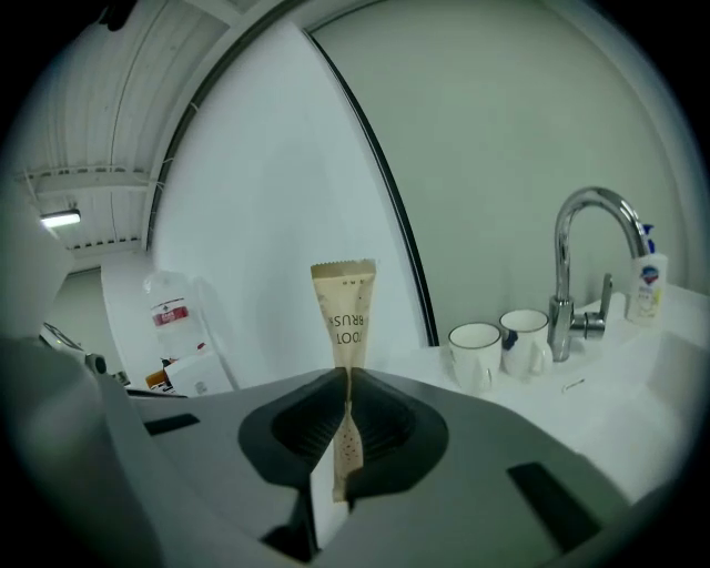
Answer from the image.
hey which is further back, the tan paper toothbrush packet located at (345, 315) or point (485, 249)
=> Point (485, 249).
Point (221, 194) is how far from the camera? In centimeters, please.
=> Approximately 52.0 cm.
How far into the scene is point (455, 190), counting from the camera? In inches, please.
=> Approximately 14.0 in.
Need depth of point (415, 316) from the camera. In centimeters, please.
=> Approximately 31.4 cm.
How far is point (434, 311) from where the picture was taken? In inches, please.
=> Approximately 17.0 in.
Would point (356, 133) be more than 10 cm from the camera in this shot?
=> Yep.
